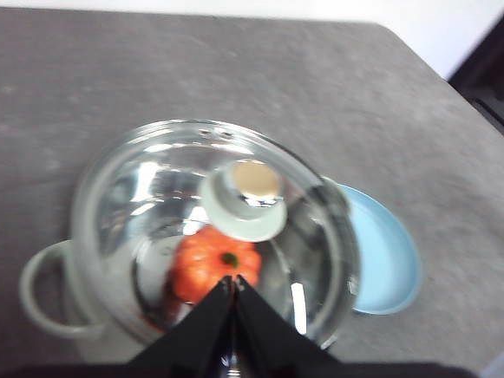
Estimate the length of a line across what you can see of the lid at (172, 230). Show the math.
True size ≈ 24.1 cm
Edges: (73, 228), (353, 235)
Size in the image = √((353 − 73)² + (235 − 228)²) = 280 px
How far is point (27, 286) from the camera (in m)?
0.264
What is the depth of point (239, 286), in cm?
11.9
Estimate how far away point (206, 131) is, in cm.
39.2
